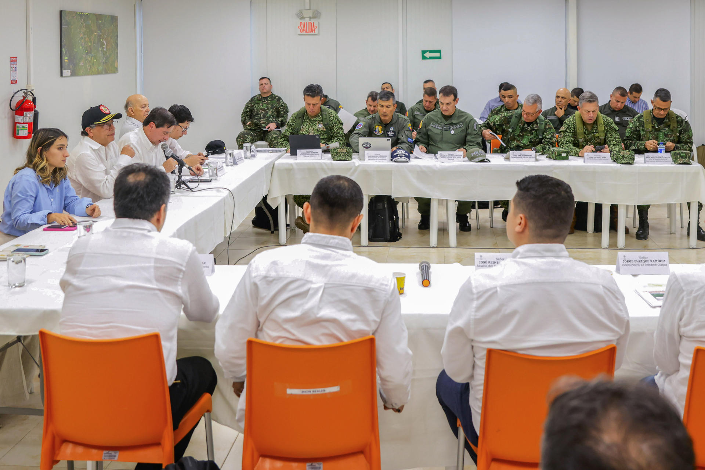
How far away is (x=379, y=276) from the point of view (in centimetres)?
173

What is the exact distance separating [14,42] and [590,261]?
531 cm

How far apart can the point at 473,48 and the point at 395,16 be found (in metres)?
1.11

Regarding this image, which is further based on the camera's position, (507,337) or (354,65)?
(354,65)

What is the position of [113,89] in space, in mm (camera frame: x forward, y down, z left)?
(8266, -1792, 2951)

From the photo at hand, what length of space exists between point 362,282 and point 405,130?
4.70m

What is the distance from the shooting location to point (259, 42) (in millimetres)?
9109

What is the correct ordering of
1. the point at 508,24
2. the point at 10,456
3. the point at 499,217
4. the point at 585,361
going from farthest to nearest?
the point at 508,24, the point at 499,217, the point at 10,456, the point at 585,361

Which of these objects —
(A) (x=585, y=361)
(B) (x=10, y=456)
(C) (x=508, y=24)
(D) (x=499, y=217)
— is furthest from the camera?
(C) (x=508, y=24)

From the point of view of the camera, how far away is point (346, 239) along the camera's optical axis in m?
1.84

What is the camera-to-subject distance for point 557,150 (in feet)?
18.2

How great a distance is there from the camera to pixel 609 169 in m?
5.32

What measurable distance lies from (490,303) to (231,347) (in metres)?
0.69

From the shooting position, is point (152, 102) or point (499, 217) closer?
point (499, 217)

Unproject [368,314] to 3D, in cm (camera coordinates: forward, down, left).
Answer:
(171, 20, -4)

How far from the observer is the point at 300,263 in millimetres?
1729

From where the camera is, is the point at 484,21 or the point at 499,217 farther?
the point at 484,21

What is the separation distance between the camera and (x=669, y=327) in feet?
5.86

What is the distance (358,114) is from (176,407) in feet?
18.4

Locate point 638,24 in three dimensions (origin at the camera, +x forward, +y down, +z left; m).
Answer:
(8.60, -2.71, -3.67)

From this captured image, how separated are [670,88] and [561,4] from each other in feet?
5.82

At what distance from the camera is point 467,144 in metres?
6.13

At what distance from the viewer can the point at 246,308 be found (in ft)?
5.72
